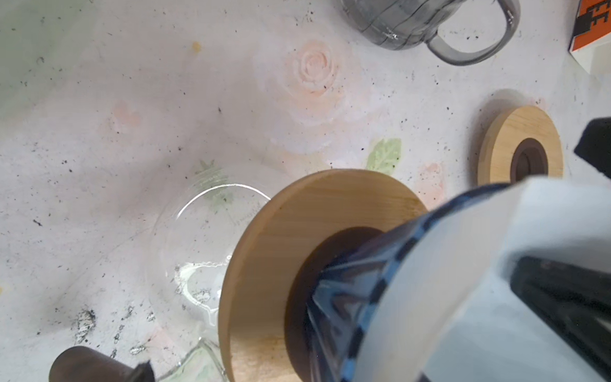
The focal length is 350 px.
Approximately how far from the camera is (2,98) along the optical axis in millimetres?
168

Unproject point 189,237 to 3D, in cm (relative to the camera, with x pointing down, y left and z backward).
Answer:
(2.7, 7.6, -22.2)

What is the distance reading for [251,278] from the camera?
0.374ft

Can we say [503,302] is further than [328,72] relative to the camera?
No

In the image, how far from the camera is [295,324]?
12.2 cm

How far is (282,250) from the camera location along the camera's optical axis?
0.118 meters

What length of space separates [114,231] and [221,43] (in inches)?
5.06

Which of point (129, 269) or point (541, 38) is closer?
point (129, 269)

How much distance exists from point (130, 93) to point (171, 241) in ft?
0.287

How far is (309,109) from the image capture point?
260 millimetres

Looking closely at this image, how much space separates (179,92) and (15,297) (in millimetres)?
138

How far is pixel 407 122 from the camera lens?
31.0cm

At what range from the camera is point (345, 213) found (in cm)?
13.0

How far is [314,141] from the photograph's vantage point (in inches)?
10.40

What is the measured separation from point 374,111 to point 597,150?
168mm

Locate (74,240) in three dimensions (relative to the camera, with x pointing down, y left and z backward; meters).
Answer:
(0.026, 0.131, -0.189)

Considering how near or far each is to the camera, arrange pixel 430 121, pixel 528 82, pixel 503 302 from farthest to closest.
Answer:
pixel 528 82
pixel 430 121
pixel 503 302
